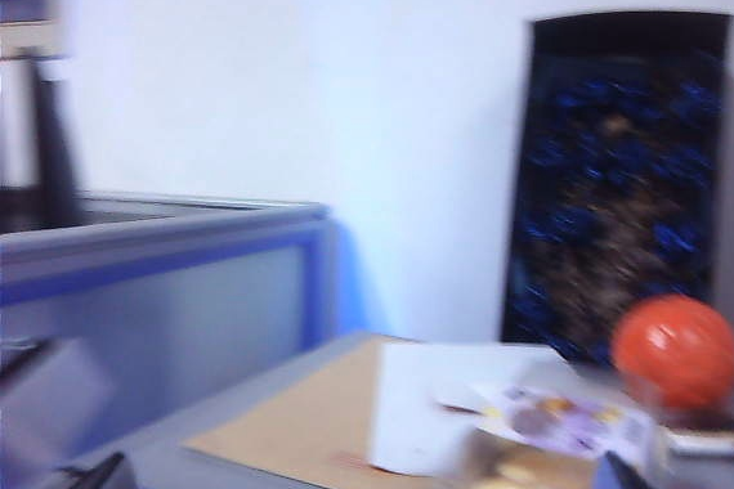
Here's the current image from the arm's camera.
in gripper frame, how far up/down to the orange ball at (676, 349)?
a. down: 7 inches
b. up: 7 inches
a
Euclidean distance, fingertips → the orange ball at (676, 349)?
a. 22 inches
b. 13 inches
b
